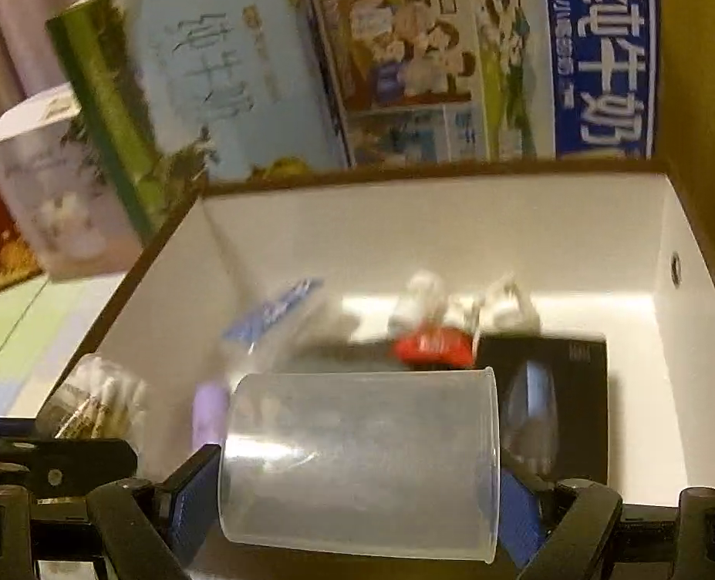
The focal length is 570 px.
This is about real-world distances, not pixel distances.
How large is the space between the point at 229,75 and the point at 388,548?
395 mm

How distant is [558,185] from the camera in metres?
0.36

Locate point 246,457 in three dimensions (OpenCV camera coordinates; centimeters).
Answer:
(-2.6, 3.9, 12.7)

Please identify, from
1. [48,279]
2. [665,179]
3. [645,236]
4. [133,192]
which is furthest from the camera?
[48,279]

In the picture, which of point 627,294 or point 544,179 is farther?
point 627,294

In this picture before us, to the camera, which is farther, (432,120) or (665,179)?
(432,120)

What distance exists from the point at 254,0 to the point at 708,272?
0.35m

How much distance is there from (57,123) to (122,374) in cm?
36.9

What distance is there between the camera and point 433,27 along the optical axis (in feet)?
1.38

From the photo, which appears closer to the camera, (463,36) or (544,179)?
(544,179)

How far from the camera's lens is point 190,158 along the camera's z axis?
476 millimetres

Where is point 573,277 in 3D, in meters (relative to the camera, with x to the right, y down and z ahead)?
(0.158, -0.010, 0.402)

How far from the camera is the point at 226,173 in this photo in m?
0.48

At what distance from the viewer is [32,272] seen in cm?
58.8

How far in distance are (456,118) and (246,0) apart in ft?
0.66

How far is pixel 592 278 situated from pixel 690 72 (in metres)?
0.29

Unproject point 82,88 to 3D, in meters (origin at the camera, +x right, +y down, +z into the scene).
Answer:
(-0.231, -0.173, 0.427)

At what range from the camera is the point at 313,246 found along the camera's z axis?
17.01 inches

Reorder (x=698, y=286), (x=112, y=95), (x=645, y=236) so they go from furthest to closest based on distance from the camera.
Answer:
(x=112, y=95) > (x=645, y=236) > (x=698, y=286)

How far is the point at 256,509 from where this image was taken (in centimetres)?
12.3

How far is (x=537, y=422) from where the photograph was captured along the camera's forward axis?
0.29m

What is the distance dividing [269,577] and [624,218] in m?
0.32

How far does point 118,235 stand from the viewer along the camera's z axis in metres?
0.53
